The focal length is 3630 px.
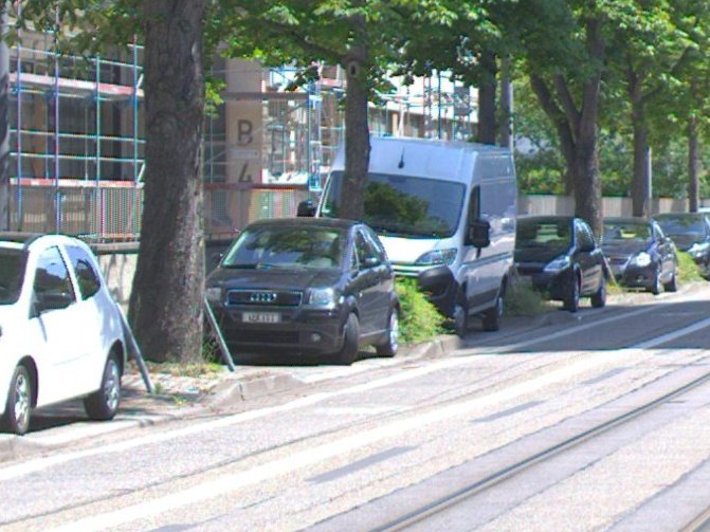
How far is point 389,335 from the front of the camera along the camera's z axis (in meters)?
38.2

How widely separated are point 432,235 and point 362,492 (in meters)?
24.7

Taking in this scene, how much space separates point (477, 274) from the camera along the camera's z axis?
1747 inches

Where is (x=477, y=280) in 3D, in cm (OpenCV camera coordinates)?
(150, 18, 4427)

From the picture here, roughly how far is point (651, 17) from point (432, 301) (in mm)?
17771

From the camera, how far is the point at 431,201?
152ft

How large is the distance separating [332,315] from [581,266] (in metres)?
18.3

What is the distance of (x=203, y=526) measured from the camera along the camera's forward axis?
17610 millimetres

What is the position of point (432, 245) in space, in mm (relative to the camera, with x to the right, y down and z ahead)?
(952, -250, 44390)

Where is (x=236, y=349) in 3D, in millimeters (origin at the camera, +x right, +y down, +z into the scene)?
(-1073, 748, 32959)

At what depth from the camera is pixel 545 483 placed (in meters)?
20.1

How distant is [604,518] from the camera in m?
17.8

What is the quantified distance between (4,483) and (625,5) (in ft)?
125

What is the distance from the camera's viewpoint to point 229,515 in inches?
720

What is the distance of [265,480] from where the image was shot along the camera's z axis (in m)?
20.9

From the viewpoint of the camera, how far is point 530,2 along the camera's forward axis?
50.8 metres
